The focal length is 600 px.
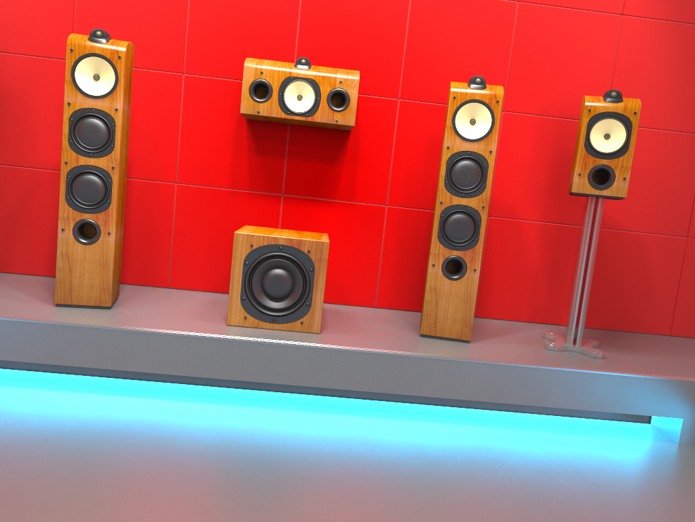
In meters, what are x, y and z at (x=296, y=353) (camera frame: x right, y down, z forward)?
(-0.18, 0.33, 2.14)

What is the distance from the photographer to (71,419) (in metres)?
1.91

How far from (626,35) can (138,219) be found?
246 cm

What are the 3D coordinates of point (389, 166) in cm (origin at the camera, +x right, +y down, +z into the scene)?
(20, -45, 286)

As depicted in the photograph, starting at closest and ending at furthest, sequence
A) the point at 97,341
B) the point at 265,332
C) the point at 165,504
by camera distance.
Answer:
1. the point at 165,504
2. the point at 97,341
3. the point at 265,332

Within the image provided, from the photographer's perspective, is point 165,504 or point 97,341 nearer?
point 165,504

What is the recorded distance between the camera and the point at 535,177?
2.90m

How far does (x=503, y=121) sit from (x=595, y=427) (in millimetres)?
1423

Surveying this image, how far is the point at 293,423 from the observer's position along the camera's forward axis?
2.06 meters

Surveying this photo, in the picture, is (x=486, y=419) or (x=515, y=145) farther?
(x=515, y=145)

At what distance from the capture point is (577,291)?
2.47 m

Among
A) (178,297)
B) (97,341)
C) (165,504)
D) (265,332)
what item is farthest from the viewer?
(178,297)

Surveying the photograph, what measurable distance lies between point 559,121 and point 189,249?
1868 millimetres

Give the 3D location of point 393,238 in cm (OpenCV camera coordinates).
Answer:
(22, -11, 290)

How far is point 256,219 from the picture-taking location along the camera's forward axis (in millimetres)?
2857

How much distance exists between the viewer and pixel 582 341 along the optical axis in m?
2.59

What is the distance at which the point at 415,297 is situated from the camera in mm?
2945

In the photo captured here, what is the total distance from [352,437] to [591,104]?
156 cm

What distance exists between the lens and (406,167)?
9.39ft

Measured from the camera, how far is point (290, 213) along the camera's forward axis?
286 cm

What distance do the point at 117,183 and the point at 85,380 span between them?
749 mm

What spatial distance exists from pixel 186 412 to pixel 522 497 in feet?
3.67

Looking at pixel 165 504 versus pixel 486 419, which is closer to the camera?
pixel 165 504
